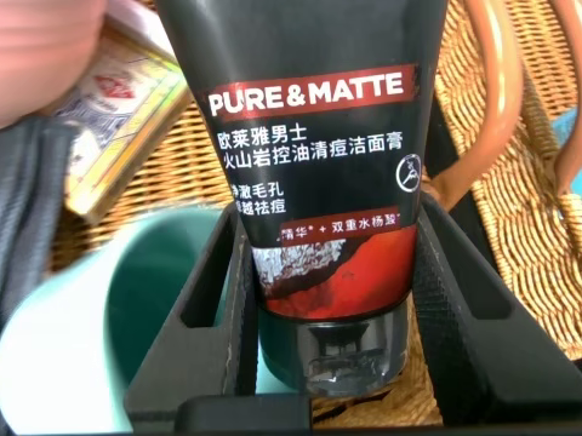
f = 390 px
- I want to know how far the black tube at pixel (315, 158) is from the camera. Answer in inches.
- Approx. 3.3 inches
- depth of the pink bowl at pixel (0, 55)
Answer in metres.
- Approx. 0.145 metres
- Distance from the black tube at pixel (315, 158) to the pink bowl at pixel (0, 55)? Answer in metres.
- Approx. 0.137 metres
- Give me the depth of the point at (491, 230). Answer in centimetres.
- Approx. 23.5 centimetres
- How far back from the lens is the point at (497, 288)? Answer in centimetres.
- Approx. 8.4 centimetres
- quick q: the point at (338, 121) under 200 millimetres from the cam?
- Yep
